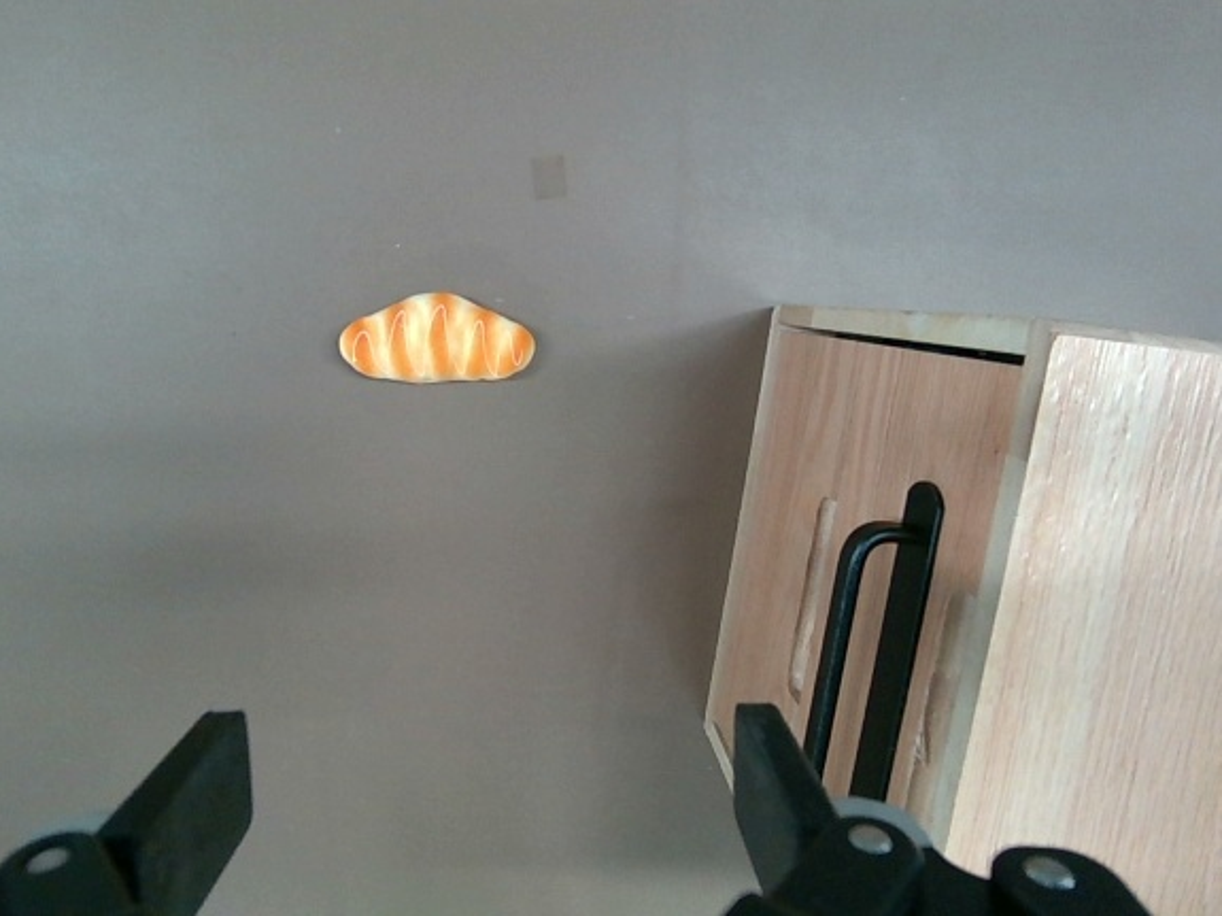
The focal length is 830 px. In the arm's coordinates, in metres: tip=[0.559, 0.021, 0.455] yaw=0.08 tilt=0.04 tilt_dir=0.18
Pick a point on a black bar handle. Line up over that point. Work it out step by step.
Black bar handle: pixel (912, 534)
Going straight down, the gripper lands at: (505, 390)
Error right in the picture ≈ 0.180 m
Error up in the picture ≈ -0.032 m
Picture right, in the arm's axes = (cos(yaw), sin(yaw)) = (cos(0.08), sin(0.08)) = (0.997, 0.080)
Picture up, in the arm's axes = (-sin(yaw), cos(yaw)) = (-0.080, 0.997)
Move = error right × picture right + error up × picture up = 0.180 × (0.997, 0.080) + (-0.032) × (-0.080, 0.997) = (0.182, -0.018) m
New position = tip + move = (0.559, 0.021) + (0.182, -0.018) = (0.741, 0.003) m
Length of the move = √(0.182² + (-0.018)²) = 0.183 m
Already lined up (within 0.02 m)? 0.183 ≥ 0.02, so no
